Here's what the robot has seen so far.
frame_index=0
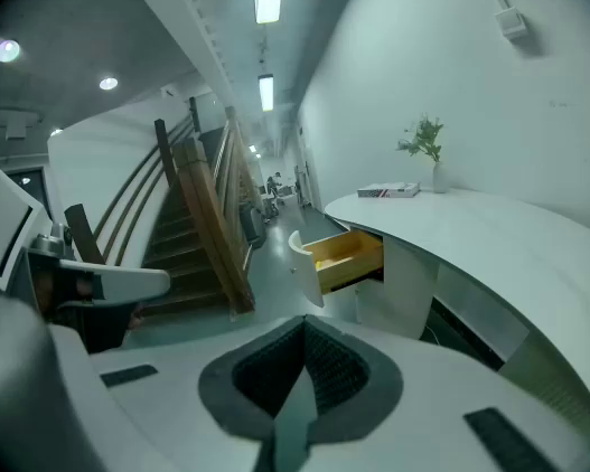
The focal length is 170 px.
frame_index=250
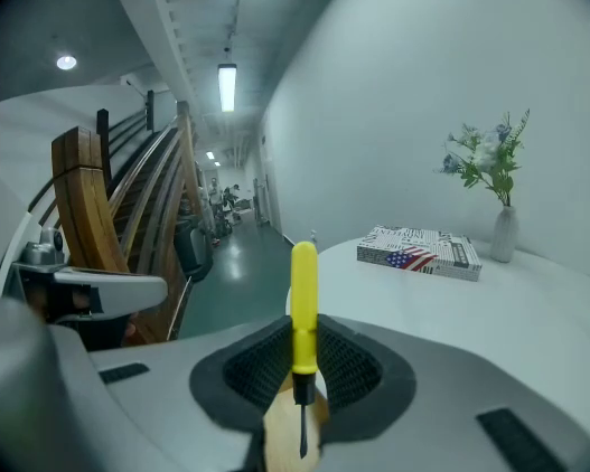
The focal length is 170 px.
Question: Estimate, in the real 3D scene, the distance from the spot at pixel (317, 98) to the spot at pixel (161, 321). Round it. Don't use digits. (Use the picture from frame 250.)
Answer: one hundred eighty-seven centimetres

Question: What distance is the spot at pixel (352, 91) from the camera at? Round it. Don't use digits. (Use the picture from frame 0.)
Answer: one hundred seven centimetres

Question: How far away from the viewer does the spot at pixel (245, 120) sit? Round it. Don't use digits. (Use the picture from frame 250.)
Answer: two hundred ninety-eight centimetres

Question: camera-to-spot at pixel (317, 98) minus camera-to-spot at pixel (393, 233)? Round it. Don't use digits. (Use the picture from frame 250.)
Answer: sixty-one centimetres

